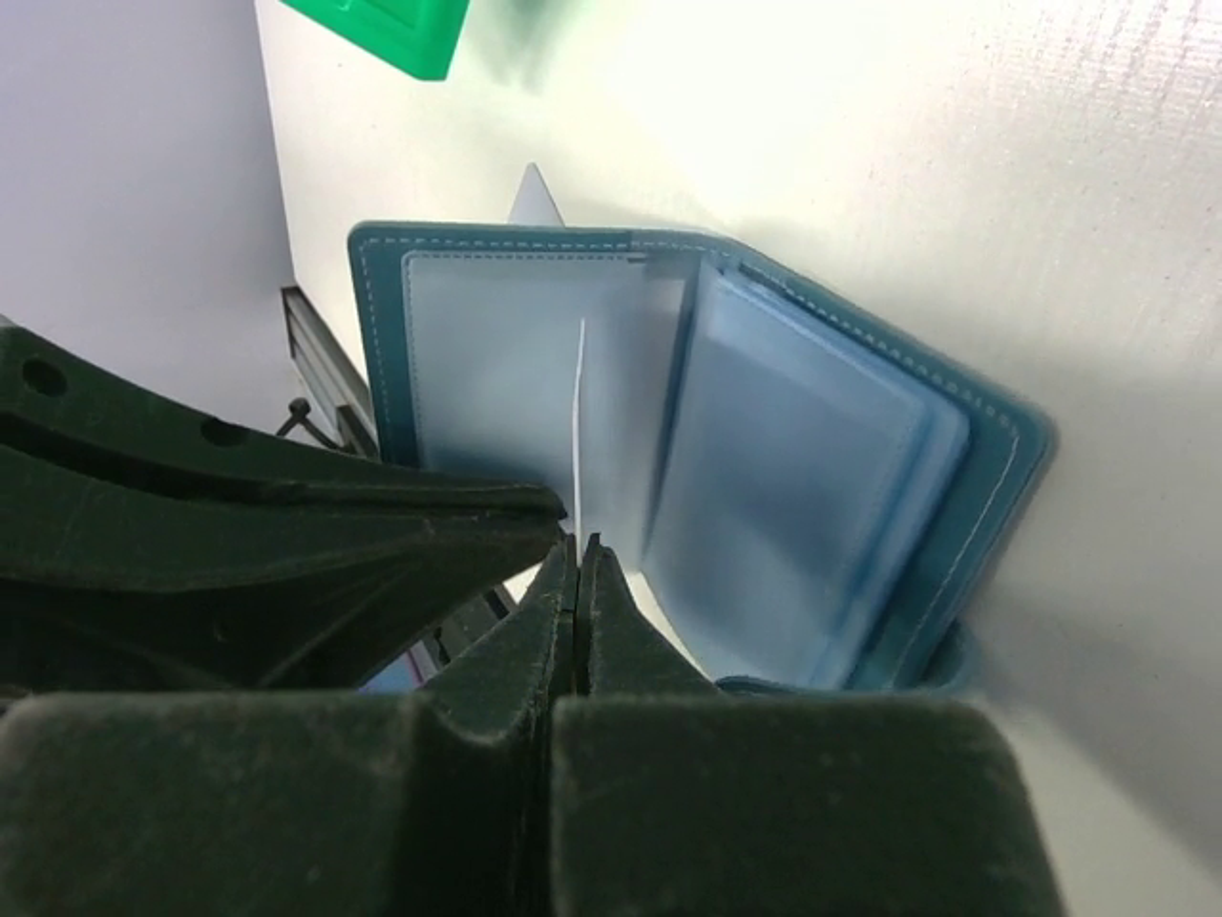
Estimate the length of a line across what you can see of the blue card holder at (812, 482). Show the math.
Real size ~ 13.4 cm
Opposite edges: (349, 246), (967, 596)
Size in pixels = sqrt((967 - 349)**2 + (596 - 246)**2) = 710 px
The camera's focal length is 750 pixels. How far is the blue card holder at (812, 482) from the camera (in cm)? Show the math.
Distance = focal length * real size / size in pixels = 750 * 13.4 / 710 = 14.2 cm
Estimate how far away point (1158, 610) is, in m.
0.10
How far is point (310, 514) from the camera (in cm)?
15.8
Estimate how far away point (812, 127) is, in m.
0.14
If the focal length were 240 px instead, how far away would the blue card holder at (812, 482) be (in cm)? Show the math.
Distance = focal length * real size / size in pixels = 240 * 13.4 / 710 = 4.5 cm
